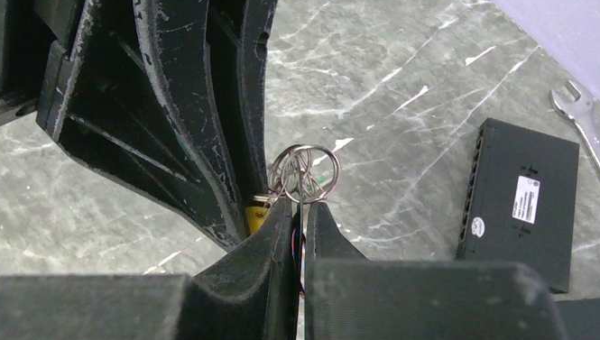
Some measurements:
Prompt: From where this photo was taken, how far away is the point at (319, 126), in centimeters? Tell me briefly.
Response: In camera coordinates, the point at (319, 126) has a depth of 43.8 centimeters.

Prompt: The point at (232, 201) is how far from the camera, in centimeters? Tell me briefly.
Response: Relative to the camera, the point at (232, 201) sits at a depth of 14.3 centimeters.

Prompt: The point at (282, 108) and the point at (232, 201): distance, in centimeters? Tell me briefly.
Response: The distance of the point at (282, 108) from the point at (232, 201) is about 31.4 centimeters.

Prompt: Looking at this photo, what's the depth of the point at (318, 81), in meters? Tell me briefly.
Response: From the lens, the point at (318, 81) is about 0.458 meters away.

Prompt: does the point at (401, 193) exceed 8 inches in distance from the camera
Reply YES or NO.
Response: YES

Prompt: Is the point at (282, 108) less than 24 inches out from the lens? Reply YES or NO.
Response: YES

